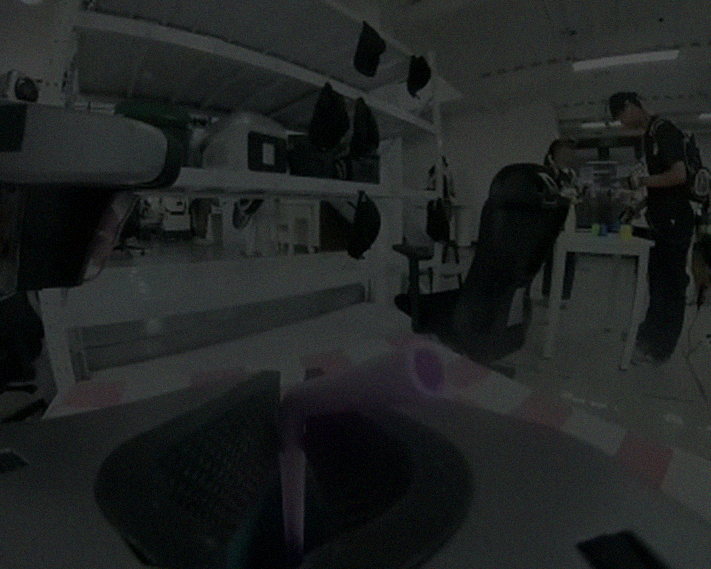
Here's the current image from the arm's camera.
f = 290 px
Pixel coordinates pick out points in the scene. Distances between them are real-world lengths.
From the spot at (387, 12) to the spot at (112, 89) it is 2272 millimeters.
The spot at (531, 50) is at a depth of 2563 millimeters.
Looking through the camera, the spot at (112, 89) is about 732 millimeters away.
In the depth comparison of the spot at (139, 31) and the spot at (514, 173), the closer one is the spot at (139, 31).
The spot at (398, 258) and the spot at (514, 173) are 728 millimeters apart.
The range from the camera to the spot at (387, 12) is 1812 millimeters.
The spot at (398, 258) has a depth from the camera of 1554 millimeters.
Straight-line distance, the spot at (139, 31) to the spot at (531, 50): 3997 millimeters.
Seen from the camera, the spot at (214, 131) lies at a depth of 873 millimeters.
